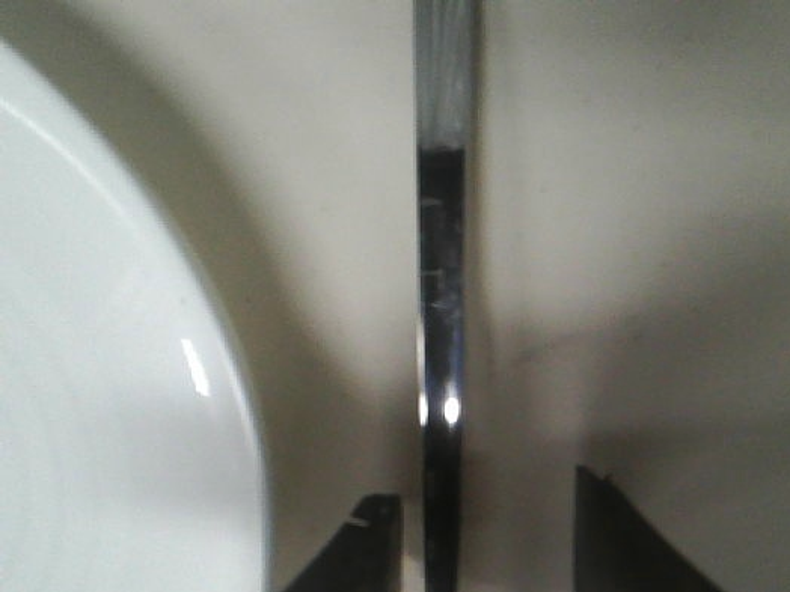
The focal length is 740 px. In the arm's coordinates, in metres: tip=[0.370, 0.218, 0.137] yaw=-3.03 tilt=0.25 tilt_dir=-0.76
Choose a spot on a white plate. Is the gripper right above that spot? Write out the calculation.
White plate: pixel (131, 470)
Going straight down, the gripper lands at: (509, 510)
Offset right in the picture ≈ -0.066 m
Offset up in the picture ≈ 0.009 m
Picture right, in the arm's axes = (cos(yaw), sin(yaw)) = (cos(-3.03), sin(-3.03)) = (-0.994, -0.111)
Picture up, in the arm's axes = (-sin(yaw), cos(yaw)) = (0.111, -0.994)
Move = offset right · picture right + offset up · picture up = -0.066 · (-0.994, -0.111) + 0.009 · (0.111, -0.994) = (0.067, -0.002) m
Goal = tip + move = (0.370, 0.218) + (0.067, -0.002) = (0.437, 0.216) m
Length of the move = √(0.067² + (-0.002)²) = 0.067 m
Lined up (within 0.02 m)? 0.067 ≥ 0.02, so no
